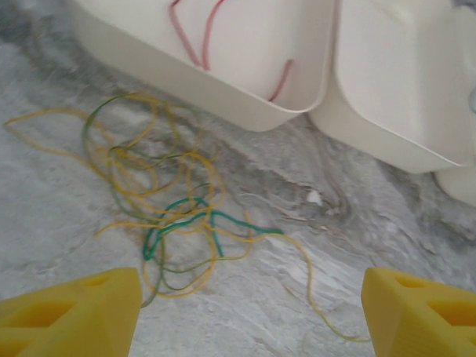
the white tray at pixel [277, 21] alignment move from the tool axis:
right 36 millimeters, then up 73 millimeters
